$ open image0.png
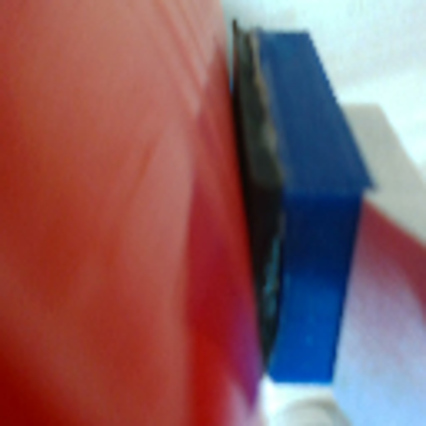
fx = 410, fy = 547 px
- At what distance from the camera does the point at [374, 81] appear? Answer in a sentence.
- The depth is 0.252 meters.
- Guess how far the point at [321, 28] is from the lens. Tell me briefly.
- About 0.234 meters.
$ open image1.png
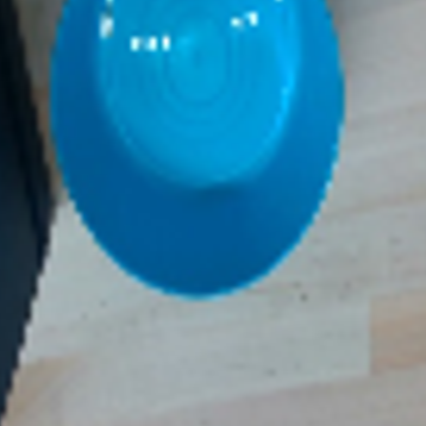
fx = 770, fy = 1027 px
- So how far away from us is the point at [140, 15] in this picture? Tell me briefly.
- Roughly 0.322 meters.
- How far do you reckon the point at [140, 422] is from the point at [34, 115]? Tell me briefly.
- Somewhere around 0.132 meters.
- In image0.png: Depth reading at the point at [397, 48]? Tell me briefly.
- 0.242 meters from the camera.
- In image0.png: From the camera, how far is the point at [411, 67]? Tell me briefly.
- Somewhere near 0.249 meters.
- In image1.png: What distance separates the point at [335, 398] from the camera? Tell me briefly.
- Around 0.388 meters.
